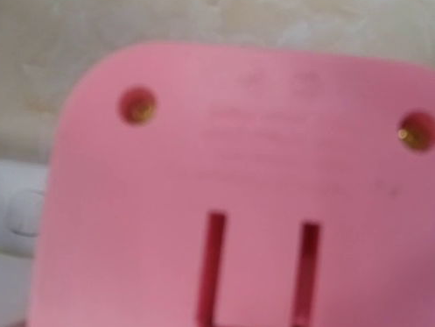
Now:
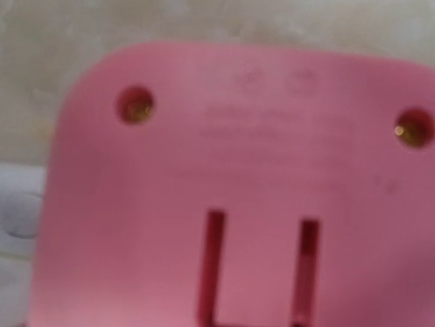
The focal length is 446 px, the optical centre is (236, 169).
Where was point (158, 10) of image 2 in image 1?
out of view
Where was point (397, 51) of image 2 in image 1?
[370, 13]
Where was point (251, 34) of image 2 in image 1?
[229, 4]
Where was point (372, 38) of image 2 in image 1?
[345, 2]
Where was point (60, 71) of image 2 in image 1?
[48, 47]
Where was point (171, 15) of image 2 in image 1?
out of view
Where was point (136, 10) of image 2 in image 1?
out of view
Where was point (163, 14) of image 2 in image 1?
out of view
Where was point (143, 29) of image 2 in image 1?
[125, 4]
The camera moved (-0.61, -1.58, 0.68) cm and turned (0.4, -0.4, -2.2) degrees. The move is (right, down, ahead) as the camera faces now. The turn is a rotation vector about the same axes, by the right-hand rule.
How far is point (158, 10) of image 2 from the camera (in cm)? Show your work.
Same point in image 1: out of view, so can't triangulate
Depth by eye ≈ 20.6 cm
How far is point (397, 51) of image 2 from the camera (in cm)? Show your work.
Same point in image 1: (370, 13)
Lens distortion: too large to triangulate
Depth by eye ≈ 19.0 cm
